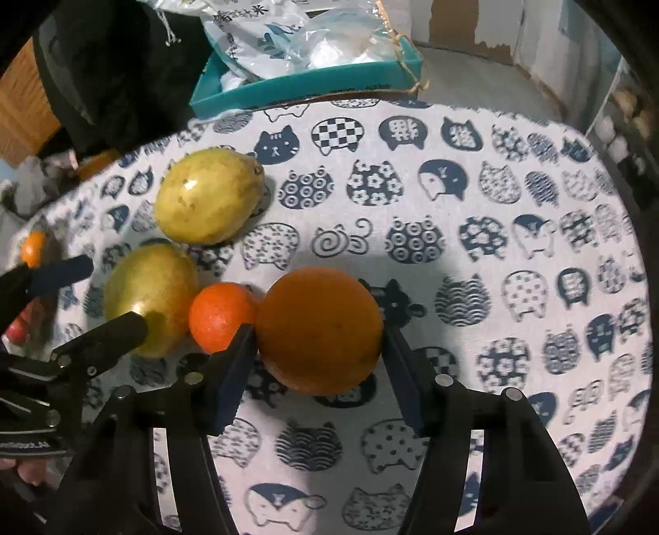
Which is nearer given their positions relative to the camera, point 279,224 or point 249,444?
point 249,444

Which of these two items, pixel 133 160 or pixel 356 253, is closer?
pixel 356 253

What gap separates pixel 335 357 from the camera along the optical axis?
10.0 cm

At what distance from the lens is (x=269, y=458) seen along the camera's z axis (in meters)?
0.122

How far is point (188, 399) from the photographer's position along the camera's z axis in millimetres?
64

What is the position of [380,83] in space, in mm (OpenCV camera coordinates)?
(88, -260, 285)

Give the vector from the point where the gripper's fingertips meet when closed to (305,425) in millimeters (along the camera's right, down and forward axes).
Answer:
(-9, 58, 1)

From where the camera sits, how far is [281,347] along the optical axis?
10.3 centimetres

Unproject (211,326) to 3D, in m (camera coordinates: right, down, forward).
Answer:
(-0.056, 0.031, 0.123)

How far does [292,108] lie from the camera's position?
0.193 metres

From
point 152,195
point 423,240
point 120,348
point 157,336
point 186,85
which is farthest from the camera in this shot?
point 186,85

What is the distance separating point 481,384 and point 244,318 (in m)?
0.145

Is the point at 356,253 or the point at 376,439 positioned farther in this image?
the point at 356,253

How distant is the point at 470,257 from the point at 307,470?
0.563 feet

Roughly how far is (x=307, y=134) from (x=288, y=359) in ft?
0.545

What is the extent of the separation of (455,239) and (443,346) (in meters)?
0.072

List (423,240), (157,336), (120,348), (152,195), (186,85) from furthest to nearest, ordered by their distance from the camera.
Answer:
(186,85), (152,195), (423,240), (157,336), (120,348)

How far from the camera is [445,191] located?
16.2 cm

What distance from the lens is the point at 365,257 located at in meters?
0.161

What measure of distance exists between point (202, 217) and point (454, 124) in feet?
0.663

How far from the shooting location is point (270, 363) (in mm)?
109

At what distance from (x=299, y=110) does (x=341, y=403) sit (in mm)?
223

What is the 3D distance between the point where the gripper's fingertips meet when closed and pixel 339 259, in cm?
5.5

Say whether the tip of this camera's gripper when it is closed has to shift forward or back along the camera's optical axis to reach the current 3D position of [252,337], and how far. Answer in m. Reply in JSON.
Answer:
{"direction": "back", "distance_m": 0.019}

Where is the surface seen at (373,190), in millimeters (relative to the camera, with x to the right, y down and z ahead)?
(39, -53, 170)

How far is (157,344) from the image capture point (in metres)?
0.119

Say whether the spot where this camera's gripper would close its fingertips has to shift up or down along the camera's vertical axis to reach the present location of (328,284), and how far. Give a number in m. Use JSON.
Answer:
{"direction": "up", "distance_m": 0.029}
